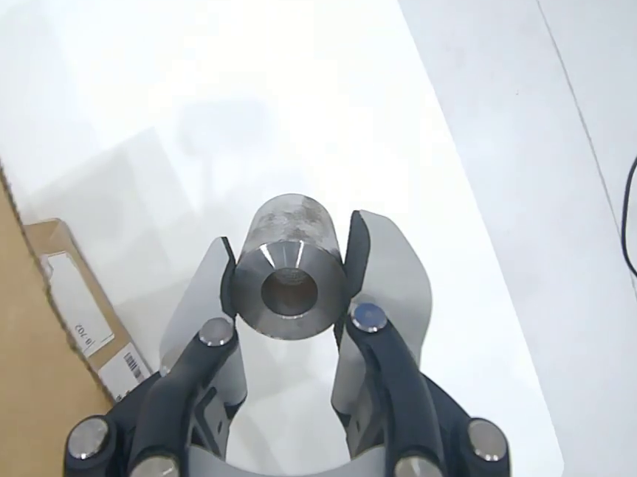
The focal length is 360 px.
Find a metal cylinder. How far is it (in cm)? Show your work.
Location: (288, 288)
Edge pixels: (233, 279), (340, 256)
Span in the image = √((340 - 233)² + (279 - 256)²) = 109 px
True span ≈ 3.3 cm
Depth = focal length × true span / span in the image = 360 × 3.3 / 109 = 10.9 cm
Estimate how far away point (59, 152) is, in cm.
26.4
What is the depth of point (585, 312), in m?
0.824
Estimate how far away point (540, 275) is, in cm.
81.2
